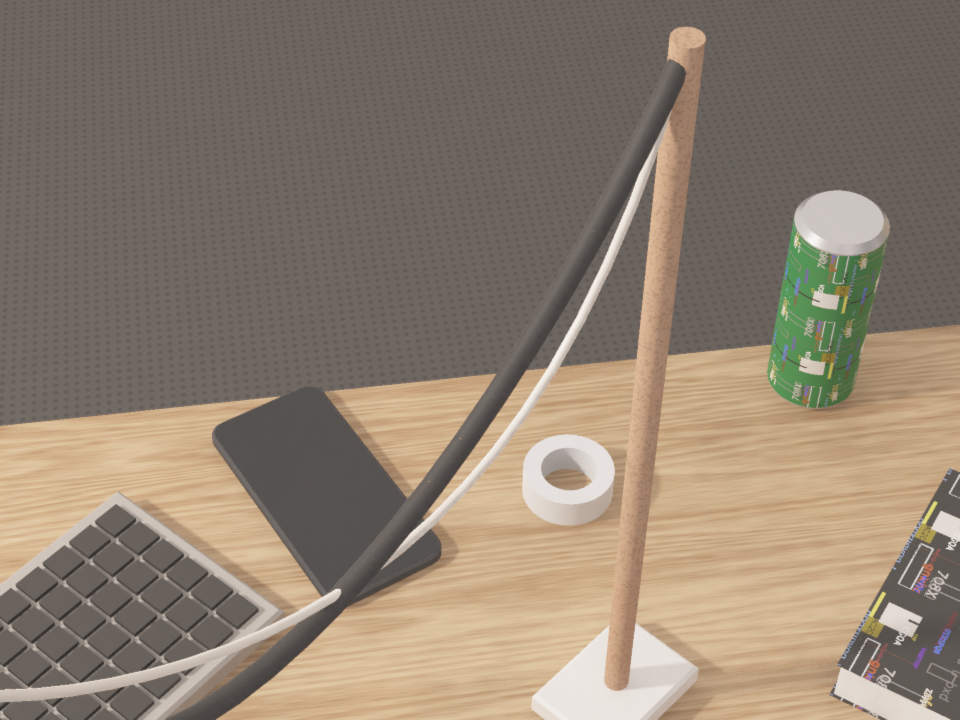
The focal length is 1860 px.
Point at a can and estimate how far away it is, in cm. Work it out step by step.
Location: (826, 298)
Edge pixels: (781, 290), (871, 308)
Apparent span = sqrt((871 - 781)**2 + (308 - 290)**2) = 92 px
Real span ~ 5.2 cm
Depth = focal length * real span / apparent span = 1860 * 5.2 / 92 = 105.1 cm
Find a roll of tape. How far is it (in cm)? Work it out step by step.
Location: (568, 501)
Edge pixels: (523, 478), (613, 482)
Apparent span = sqrt((613 - 523)**2 + (482 - 478)**2) = 90 px
Real span ~ 5.1 cm
Depth = focal length * real span / apparent span = 1860 * 5.1 / 90 = 105.4 cm
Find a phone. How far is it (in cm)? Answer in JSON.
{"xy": [319, 488], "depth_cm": 106.0}
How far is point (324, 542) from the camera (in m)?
1.033
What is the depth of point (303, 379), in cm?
204.8
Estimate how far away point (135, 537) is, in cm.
102.3
